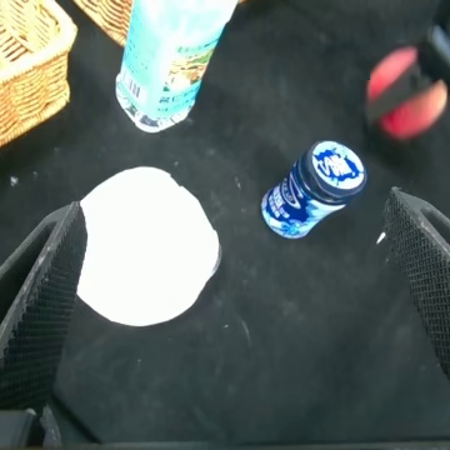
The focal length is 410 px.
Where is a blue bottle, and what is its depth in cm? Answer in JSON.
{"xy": [325, 180], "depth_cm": 27.5}
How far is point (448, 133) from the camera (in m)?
0.475
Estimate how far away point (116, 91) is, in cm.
34.0
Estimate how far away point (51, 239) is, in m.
0.101
